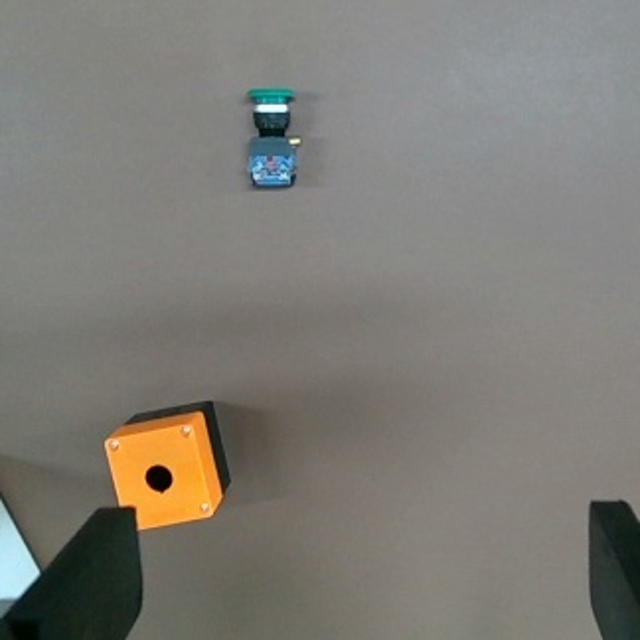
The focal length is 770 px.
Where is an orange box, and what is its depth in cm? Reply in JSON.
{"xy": [166, 461], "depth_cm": 60.1}
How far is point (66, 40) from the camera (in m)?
0.632
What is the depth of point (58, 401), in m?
0.661
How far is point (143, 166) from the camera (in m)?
0.642
